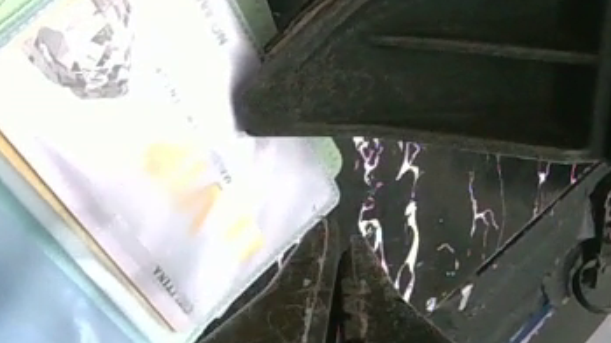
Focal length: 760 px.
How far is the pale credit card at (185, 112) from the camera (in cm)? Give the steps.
Physical span ≈ 5.8 cm
Edge pixels: (66, 216), (256, 51)
Apparent span = √((256 − 66)² + (216 − 51)²) = 252 px
Distance = focal length × physical span ÷ apparent span = 760 × 5.8 ÷ 252 = 17.5 cm
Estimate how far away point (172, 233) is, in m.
0.17
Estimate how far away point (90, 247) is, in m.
0.16
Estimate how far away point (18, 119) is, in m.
0.14
